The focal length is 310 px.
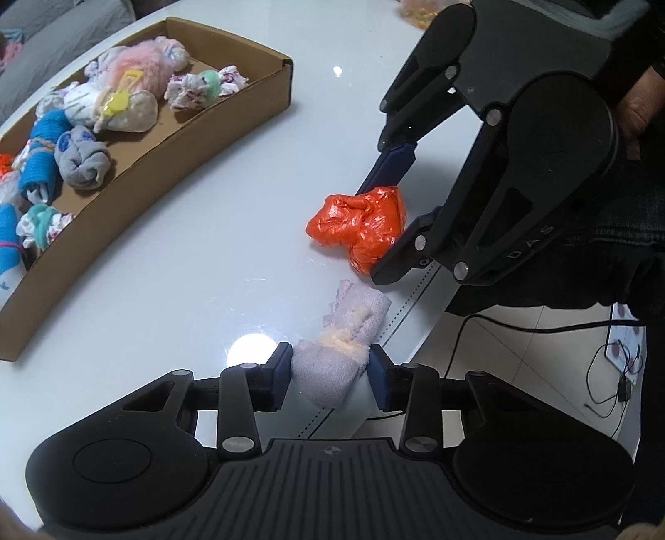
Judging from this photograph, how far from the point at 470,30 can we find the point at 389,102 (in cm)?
5.9

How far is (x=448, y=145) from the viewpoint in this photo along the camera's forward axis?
233 mm

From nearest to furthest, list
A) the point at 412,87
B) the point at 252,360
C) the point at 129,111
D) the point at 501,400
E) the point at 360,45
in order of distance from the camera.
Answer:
the point at 501,400 → the point at 412,87 → the point at 252,360 → the point at 129,111 → the point at 360,45

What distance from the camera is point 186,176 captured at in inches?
7.72

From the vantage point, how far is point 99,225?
0.487 ft

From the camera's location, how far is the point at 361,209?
6.36 inches

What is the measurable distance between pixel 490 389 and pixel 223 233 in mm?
166

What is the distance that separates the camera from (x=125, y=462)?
0.04 m

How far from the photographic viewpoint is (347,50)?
0.920ft

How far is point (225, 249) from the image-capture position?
179 millimetres

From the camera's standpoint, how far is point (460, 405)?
8.8cm

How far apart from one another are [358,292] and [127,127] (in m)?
0.23

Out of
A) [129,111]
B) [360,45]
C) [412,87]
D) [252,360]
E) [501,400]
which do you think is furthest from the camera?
[360,45]

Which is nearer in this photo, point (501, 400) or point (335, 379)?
point (501, 400)

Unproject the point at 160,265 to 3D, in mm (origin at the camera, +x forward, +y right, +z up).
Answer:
(171, -107, 7)

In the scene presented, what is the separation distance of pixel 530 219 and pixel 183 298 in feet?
0.57

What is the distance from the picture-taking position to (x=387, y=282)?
0.538 ft

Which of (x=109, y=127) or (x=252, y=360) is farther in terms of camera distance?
(x=109, y=127)

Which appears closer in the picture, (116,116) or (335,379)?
(335,379)

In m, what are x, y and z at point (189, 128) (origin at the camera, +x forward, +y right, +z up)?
(0.163, -0.089, 0.092)

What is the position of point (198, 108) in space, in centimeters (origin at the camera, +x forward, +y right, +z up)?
(21.2, -11.1, 13.9)

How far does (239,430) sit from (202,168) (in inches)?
7.51

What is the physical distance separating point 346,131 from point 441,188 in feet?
0.28
